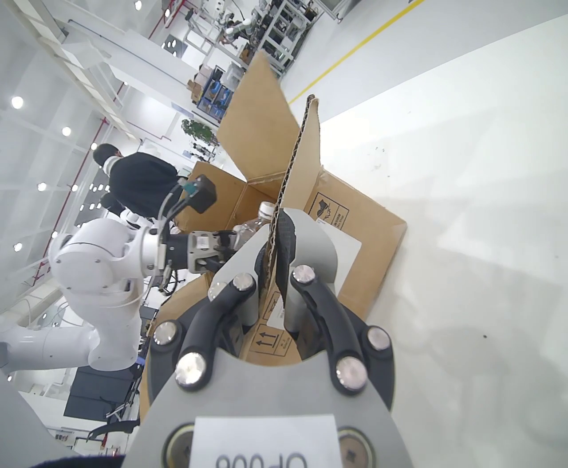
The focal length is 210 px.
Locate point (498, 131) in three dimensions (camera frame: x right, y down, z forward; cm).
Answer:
(25.8, -11.0, 22.1)

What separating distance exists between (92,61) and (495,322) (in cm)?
752.7

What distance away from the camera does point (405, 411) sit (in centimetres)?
20.2

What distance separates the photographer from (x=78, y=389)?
4.08m

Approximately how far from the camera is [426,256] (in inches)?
9.75

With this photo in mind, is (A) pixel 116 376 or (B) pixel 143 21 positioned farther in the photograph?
(B) pixel 143 21

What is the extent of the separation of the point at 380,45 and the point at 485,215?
2223 mm

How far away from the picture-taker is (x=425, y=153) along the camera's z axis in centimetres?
29.8

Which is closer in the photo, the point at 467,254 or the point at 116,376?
the point at 467,254

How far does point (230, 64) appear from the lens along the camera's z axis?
4.80 metres

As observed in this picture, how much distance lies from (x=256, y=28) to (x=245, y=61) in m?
0.76

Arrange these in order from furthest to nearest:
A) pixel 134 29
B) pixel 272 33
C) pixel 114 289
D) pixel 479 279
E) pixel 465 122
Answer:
pixel 134 29 > pixel 272 33 > pixel 114 289 > pixel 465 122 > pixel 479 279

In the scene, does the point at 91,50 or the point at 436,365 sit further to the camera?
the point at 91,50

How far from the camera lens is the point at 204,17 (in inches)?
180.85

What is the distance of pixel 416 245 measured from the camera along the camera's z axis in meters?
0.26

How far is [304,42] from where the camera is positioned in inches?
155.14

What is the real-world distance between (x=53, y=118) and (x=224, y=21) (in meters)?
5.29

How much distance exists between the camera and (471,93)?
0.26 metres

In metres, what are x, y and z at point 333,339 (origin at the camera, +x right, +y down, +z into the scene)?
(0.017, 0.034, 0.063)

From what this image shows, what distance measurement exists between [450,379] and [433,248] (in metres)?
0.13

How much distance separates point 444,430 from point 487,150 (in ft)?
0.96

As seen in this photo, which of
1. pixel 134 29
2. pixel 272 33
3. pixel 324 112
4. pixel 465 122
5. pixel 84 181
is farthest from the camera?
pixel 84 181

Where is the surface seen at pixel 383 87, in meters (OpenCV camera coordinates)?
(0.774, -1.006, 1.461)
